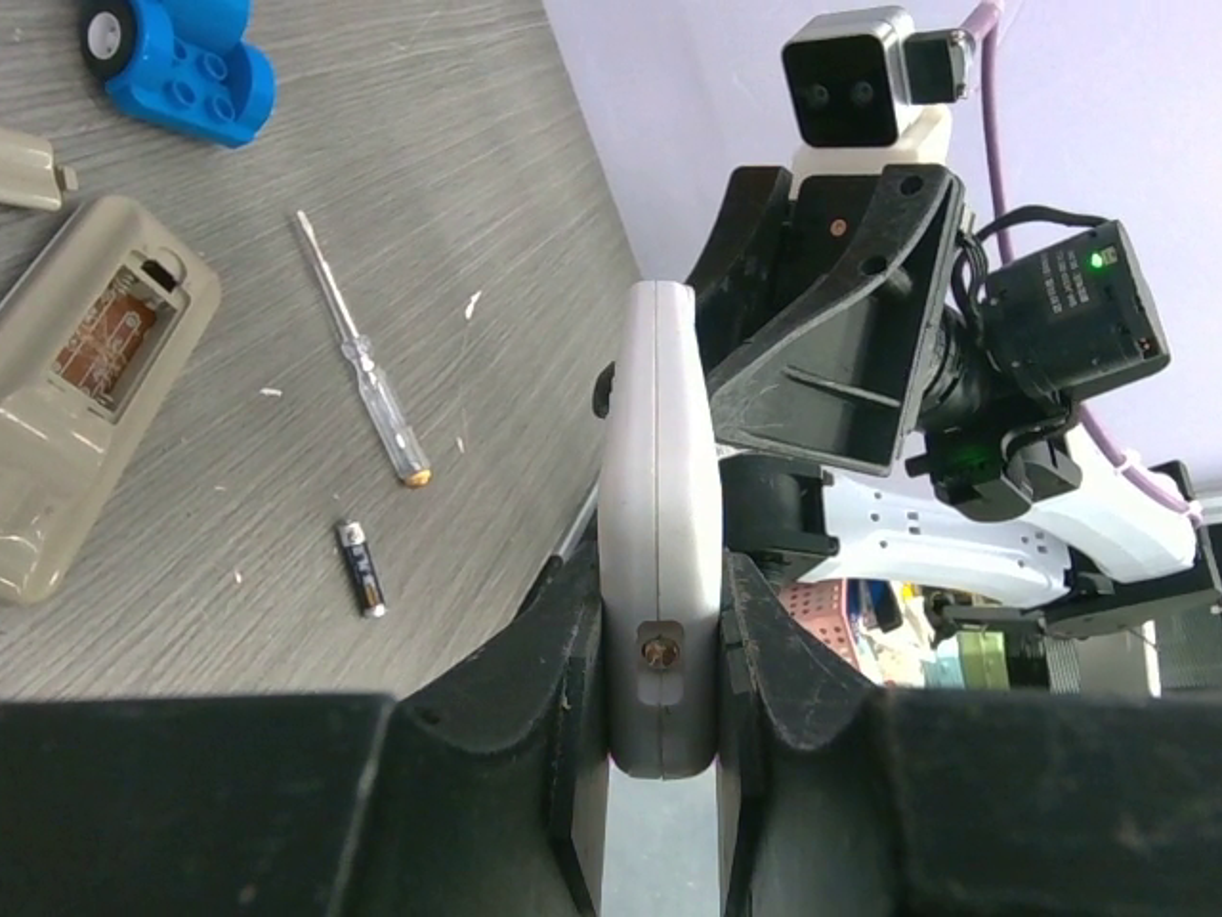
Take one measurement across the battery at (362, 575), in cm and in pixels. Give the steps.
True span ≈ 4.2 cm
Edge pixels: (346, 522), (375, 615)
Apparent span = √((375 - 346)² + (615 - 522)²) = 97 px
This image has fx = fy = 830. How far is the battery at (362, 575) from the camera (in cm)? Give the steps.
Depth = focal length × true span / apparent span = 830 × 4.2 / 97 = 35.9 cm
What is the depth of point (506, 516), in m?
0.47
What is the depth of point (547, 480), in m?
0.52
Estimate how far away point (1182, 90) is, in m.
0.62
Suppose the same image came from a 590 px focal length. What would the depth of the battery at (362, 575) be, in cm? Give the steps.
Depth = focal length × true span / apparent span = 590 × 4.2 / 97 = 25.5 cm
